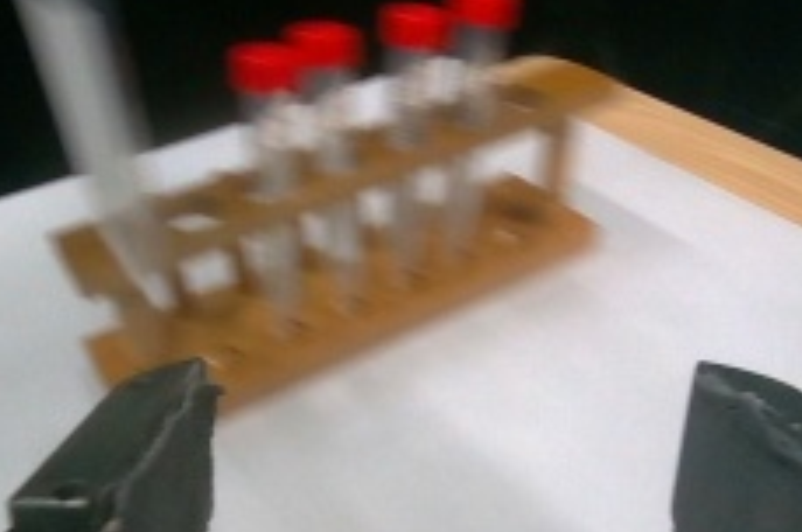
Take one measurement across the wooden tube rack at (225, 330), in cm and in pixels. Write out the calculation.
Actual size ≈ 22.9 cm
Edge pixels: (89, 342), (560, 163)
Size in pixels = √((560 − 89)² + (342 − 163)²) = 504 px
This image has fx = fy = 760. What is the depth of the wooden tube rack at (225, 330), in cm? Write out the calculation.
Distance = focal length × actual size / size in pixels = 760 × 22.9 / 504 = 34.5 cm
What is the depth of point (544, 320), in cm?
34.5
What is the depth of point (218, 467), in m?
0.29
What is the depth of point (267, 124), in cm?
25.8
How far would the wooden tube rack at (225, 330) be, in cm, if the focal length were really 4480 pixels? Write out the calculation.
Distance = focal length × actual size / size in pixels = 4480 × 22.9 / 504 = 203.6 cm
